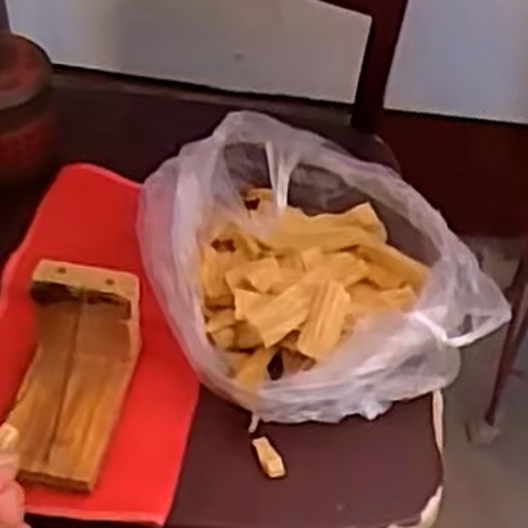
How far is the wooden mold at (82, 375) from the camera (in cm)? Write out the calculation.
Edges: (93, 267), (54, 488)
Real size ≈ 13.3 cm
Size in the image = √((93 − 54)² + (488 − 267)²) = 224 px
Focal length ≈ 970 px
Distance from the camera = focal length × real size / size in the image = 970 × 13.3 / 224 = 57.6 cm
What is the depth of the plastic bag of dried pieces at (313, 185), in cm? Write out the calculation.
Edges: (221, 121), (442, 389)
Real size ≈ 24.0 cm
Size in the image = √((442 − 221)² + (389 − 121)²) = 347 px
Distance from the camera = focal length × real size / size in the image = 970 × 24.0 / 347 = 67.1 cm
